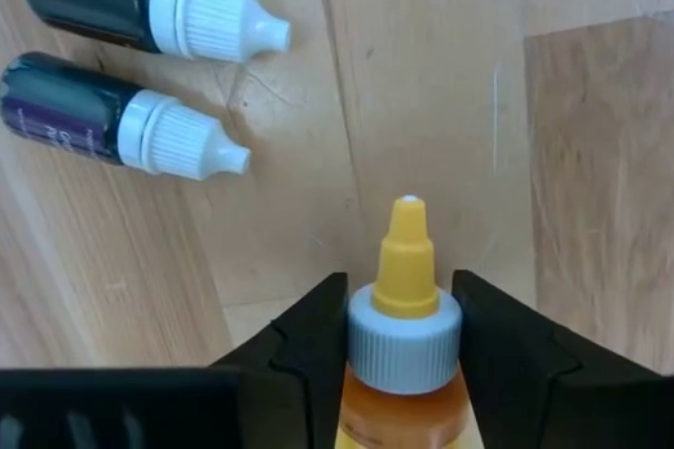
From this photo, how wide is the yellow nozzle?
1.1cm
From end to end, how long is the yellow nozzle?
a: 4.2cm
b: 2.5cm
b
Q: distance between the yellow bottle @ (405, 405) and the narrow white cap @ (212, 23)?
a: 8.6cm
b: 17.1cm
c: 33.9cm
a
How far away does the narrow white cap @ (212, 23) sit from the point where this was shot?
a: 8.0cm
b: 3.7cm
a
